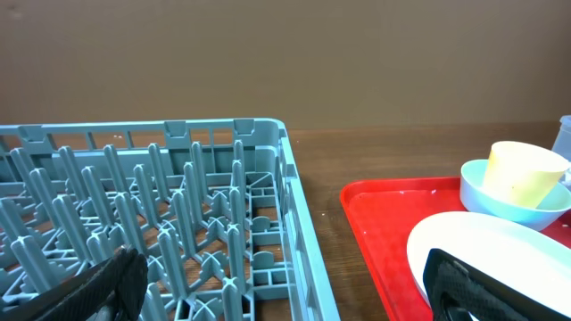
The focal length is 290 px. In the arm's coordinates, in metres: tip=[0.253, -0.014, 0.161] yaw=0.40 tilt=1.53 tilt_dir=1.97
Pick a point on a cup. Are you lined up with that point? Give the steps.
Cup: pixel (527, 174)
Going straight down, the gripper lands: below the picture
Gap right in the picture ≈ 0.275 m
Gap up in the picture ≈ 0.212 m
Picture right, in the arm's axes = (cos(yaw), sin(yaw)) = (cos(0.40), sin(0.40)) = (0.921, 0.389)
Picture up, in the arm's axes = (-sin(yaw), cos(yaw)) = (-0.389, 0.921)
Move = gap right * picture right + gap up * picture up = 0.275 * (0.921, 0.389) + 0.212 * (-0.389, 0.921) = (0.171, 0.302) m
Goal = tip + move = (0.253, -0.014) + (0.171, 0.302) = (0.424, 0.288) m
Distance to move = sqrt(0.171^2 + 0.302^2) = 0.347 m
Lined up (within 0.02 m)? 0.347 >= 0.02, so no
